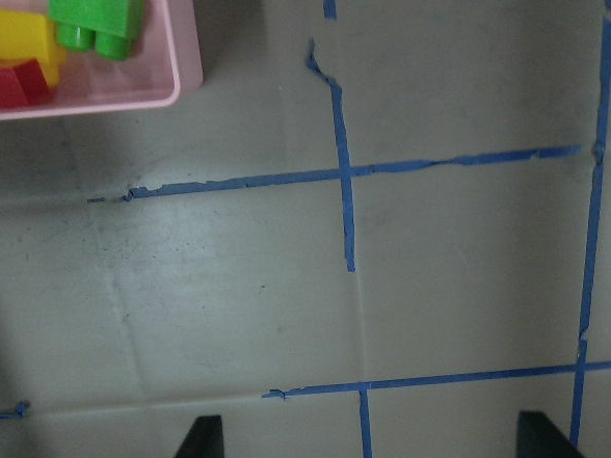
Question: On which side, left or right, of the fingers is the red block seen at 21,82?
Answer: Left

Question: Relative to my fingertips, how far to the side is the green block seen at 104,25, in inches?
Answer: 7.7 in left

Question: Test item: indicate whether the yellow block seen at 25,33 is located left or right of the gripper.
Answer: Left

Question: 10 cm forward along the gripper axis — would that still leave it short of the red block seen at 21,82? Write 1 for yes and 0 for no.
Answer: 1

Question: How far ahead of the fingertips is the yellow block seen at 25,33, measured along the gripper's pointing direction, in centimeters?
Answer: 25.6 cm

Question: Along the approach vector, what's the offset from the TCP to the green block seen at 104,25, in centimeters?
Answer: 25.2 cm

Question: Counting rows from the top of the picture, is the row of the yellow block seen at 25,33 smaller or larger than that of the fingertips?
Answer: Smaller

